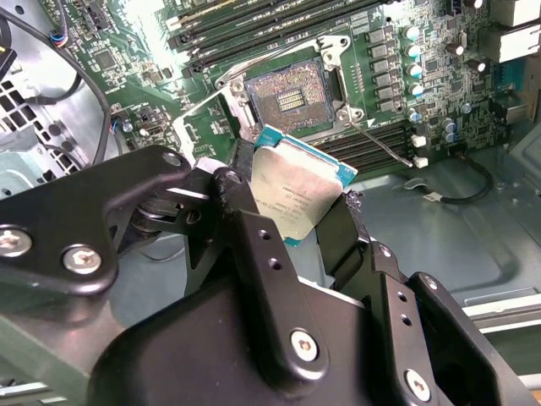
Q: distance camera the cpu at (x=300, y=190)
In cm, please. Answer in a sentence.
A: The estimated depth of the cpu at (x=300, y=190) from the camera is 14.5 cm.
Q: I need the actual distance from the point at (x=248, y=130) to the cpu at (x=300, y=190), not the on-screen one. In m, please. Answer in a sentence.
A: Between the point at (x=248, y=130) and the cpu at (x=300, y=190), the distance is 0.137 m.
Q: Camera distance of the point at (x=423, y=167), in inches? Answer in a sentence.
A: Measured from the camera, the point at (x=423, y=167) is 11.5 in away.
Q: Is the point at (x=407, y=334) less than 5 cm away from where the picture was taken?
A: No
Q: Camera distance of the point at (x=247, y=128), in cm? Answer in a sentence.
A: The distance between the lens and the point at (x=247, y=128) is 26.8 cm.
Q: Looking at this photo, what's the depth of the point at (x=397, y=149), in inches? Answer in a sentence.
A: The estimated depth of the point at (x=397, y=149) from the camera is 11.0 in.
